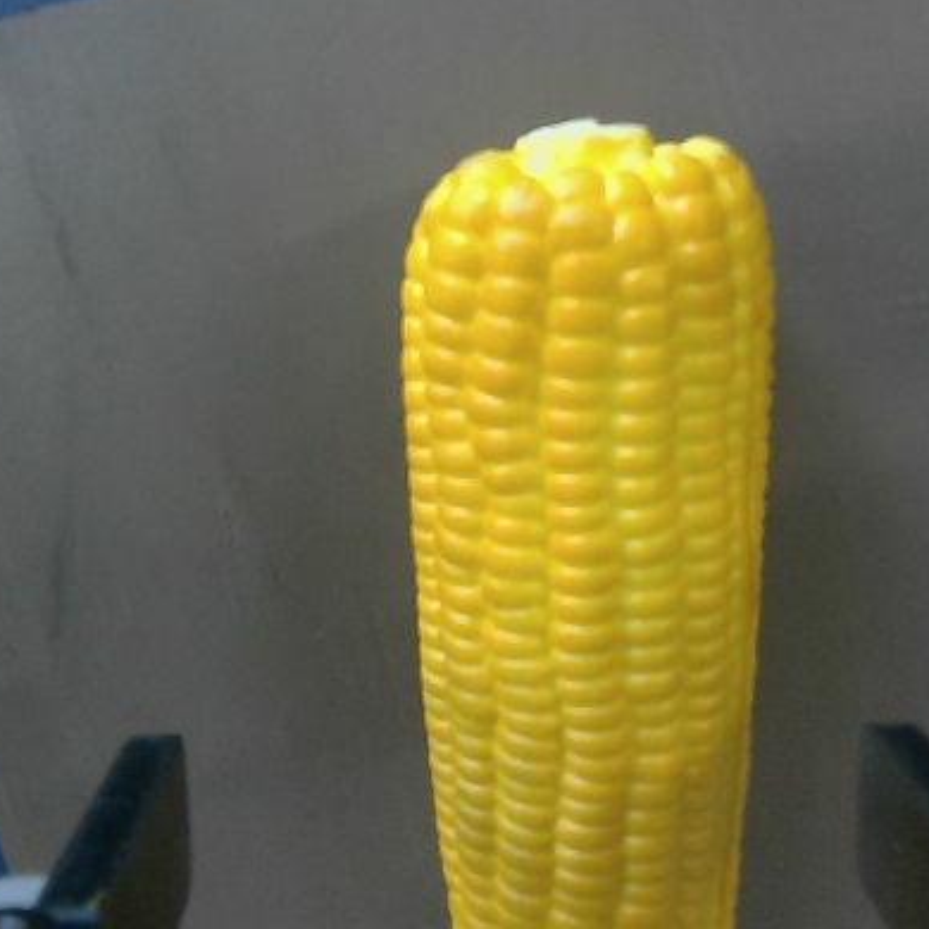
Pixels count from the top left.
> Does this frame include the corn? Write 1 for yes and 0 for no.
1
